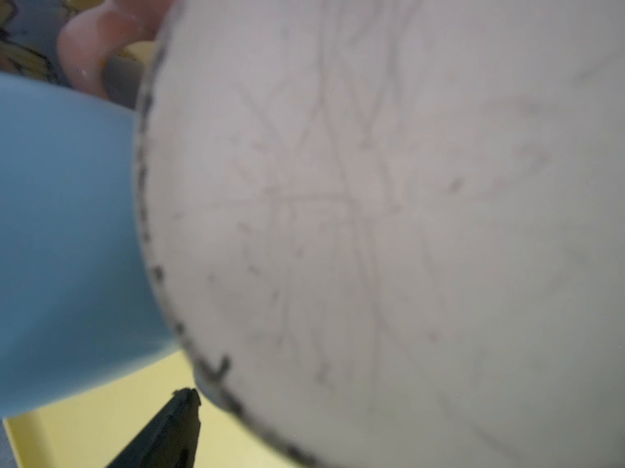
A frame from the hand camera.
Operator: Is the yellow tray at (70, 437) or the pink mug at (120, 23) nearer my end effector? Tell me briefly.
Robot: The answer is the pink mug.
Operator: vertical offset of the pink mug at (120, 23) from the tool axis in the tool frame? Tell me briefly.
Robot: You'd move 10.7 cm up.
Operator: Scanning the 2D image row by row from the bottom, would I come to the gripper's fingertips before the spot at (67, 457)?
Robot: No.
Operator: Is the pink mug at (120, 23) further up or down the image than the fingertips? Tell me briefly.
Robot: In the image, the pink mug at (120, 23) appears further up.
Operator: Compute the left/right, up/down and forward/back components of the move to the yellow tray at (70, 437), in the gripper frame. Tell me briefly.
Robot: Move 13.8 cm left, 9.1 cm down and 4.3 cm forward.
